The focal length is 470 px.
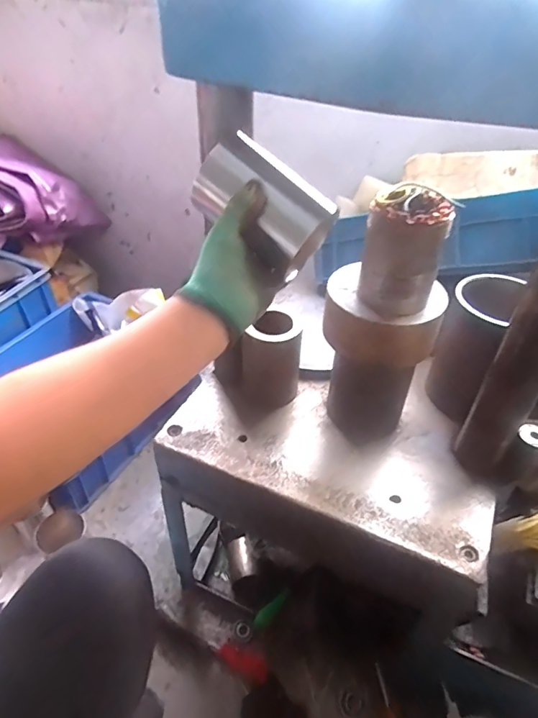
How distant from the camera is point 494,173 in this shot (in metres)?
0.78

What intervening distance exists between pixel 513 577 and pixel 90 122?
55.64 inches

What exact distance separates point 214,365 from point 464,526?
17.20 inches

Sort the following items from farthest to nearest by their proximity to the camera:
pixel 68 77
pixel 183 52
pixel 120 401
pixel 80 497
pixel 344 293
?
1. pixel 68 77
2. pixel 80 497
3. pixel 344 293
4. pixel 183 52
5. pixel 120 401

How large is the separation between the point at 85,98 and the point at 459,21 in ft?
3.88

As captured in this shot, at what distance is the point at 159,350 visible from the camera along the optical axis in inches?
16.64

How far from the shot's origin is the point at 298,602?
2.866ft

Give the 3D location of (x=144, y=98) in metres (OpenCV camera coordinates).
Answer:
(-0.316, -0.658, 1.188)

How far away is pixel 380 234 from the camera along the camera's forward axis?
20.45 inches

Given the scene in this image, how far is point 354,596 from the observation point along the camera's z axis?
2.785ft

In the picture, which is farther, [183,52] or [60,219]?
[60,219]

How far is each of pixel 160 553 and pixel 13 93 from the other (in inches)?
49.76

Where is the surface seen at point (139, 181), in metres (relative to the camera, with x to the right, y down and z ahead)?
(-0.367, -0.504, 1.334)

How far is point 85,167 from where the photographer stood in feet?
4.43

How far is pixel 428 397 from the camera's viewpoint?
0.75 metres

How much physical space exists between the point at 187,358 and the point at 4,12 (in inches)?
49.31

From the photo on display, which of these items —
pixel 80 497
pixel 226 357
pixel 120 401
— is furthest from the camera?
pixel 80 497

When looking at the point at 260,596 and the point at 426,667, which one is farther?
the point at 260,596

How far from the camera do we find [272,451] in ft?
2.17

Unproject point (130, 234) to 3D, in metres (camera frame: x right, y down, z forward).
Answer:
(-0.426, -0.384, 1.445)

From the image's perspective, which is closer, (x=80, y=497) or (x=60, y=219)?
(x=80, y=497)

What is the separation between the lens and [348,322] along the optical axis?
1.868ft

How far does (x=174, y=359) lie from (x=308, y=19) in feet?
0.98
